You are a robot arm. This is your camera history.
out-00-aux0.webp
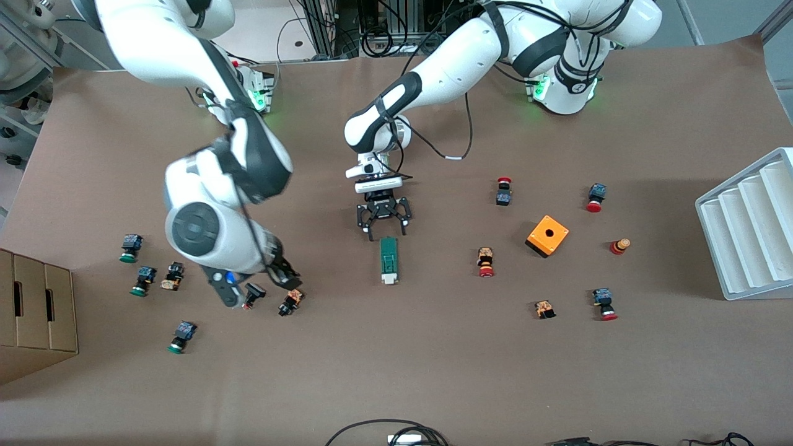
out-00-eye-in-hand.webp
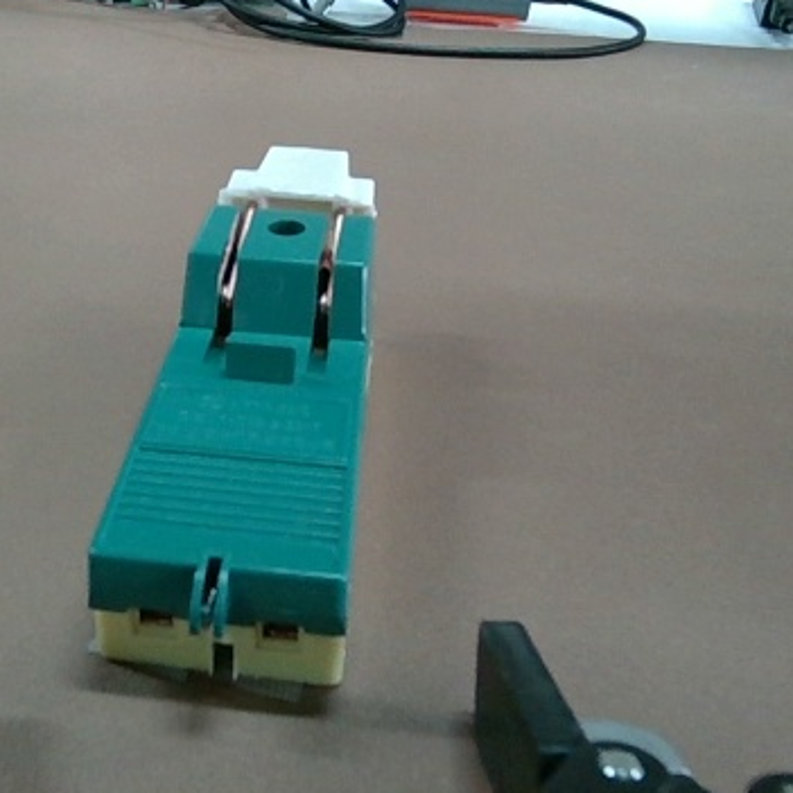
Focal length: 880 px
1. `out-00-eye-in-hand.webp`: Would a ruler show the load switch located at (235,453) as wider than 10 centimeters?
no
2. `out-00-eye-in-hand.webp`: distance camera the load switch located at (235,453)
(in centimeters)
roughly 16.4 centimeters
